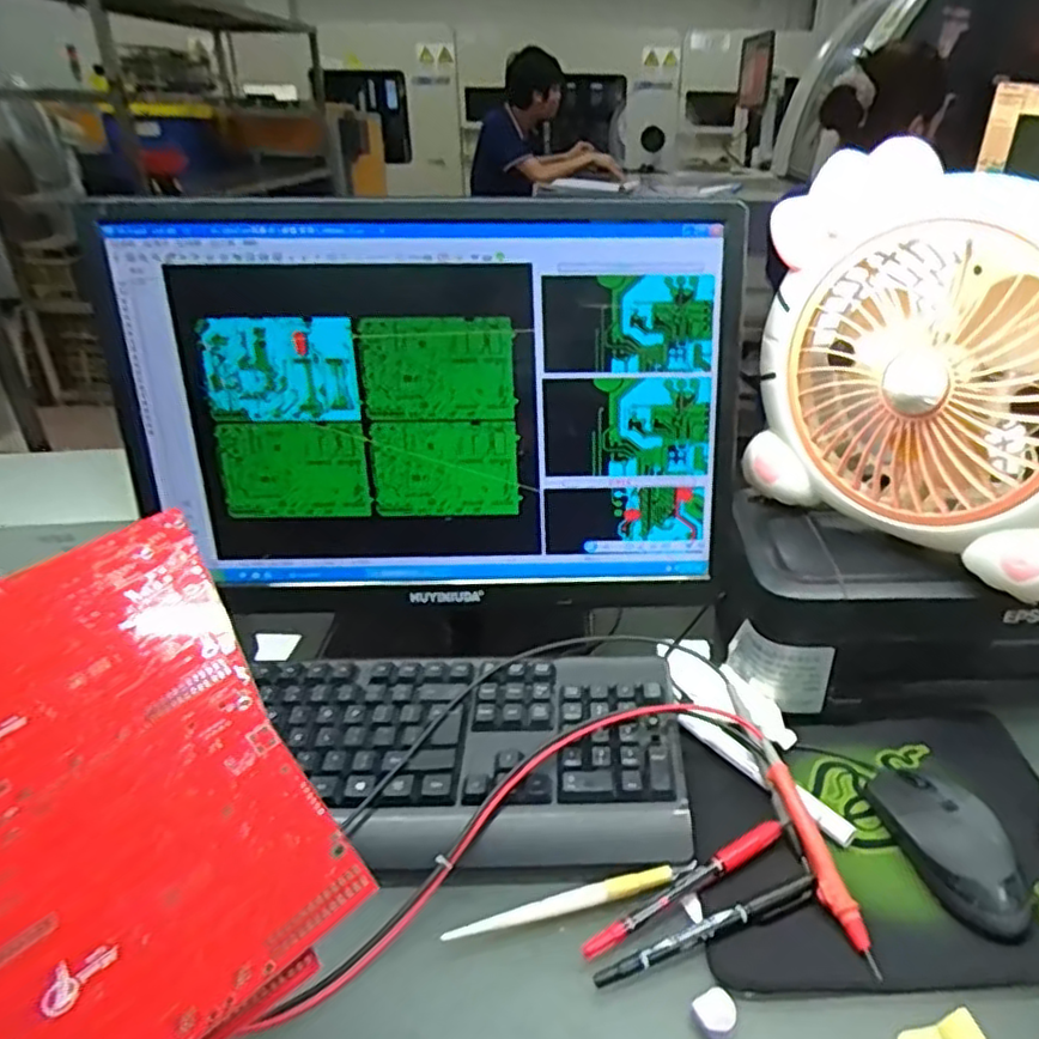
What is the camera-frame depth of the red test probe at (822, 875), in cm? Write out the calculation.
Opposite edges: (764, 752), (880, 981)
True size parallel to the image plane ≈ 15.5 cm
Size in the image = √((880 - 764)² + (981 - 752)²) = 257 px
Focal length ≈ 750 px
Depth = focal length × true size / size in the image = 750 × 15.5 / 257 = 45.2 cm
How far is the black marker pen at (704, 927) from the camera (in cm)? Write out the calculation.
Opposite edges: (593, 981), (815, 885)
True size parallel to the image plane ≈ 13.6 cm
Size in the image = √((815 - 593)² + (981 - 885)²) = 242 px
Depth = focal length × true size / size in the image = 750 × 13.6 / 242 = 42.1 cm
